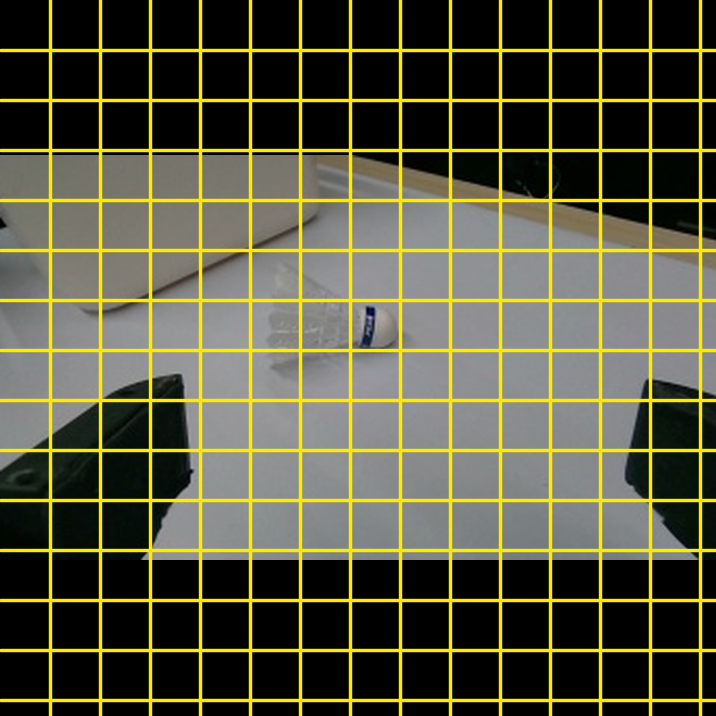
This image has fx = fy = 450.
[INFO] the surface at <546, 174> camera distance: 1523 mm
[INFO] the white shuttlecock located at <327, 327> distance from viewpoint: 273 mm
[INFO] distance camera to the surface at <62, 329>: 337 mm
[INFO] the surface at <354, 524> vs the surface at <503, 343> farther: the surface at <503, 343>
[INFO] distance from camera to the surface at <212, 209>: 358 mm
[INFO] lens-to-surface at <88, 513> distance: 61 mm
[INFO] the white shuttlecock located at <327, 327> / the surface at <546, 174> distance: 1541 mm
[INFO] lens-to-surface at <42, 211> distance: 286 mm
